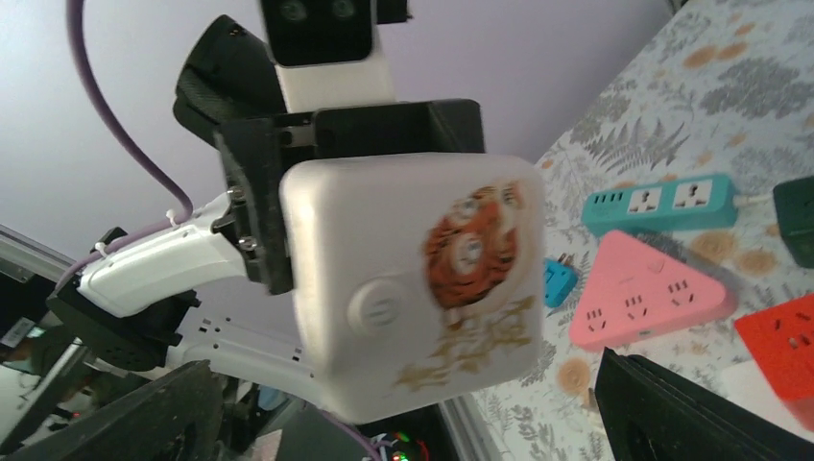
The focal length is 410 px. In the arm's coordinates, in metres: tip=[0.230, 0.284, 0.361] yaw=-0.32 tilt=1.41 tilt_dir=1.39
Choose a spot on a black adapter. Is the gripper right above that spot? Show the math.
Black adapter: at (792, 192)
Spot straight below the gripper: (417, 380)
Offset right in the image ≈ 0.164 m
Offset up in the image ≈ 0.241 m
Image right, in the arm's axes = (cos(yaw), sin(yaw)) = (cos(-0.32), sin(-0.32)) = (0.949, -0.315)
Image up, in the arm's axes = (-sin(yaw), cos(yaw)) = (0.315, 0.949)
Move = offset right × image right + offset up × image up = 0.164 × (0.949, -0.315) + 0.241 × (0.315, 0.949) = (0.232, 0.177) m
Target = tip + move = (0.230, 0.284) + (0.232, 0.177) = (0.462, 0.461) m
Distance to move = √(0.232² + 0.177²) = 0.292 m
Lined up (within 0.02 m)? 0.292 ≥ 0.02, so no
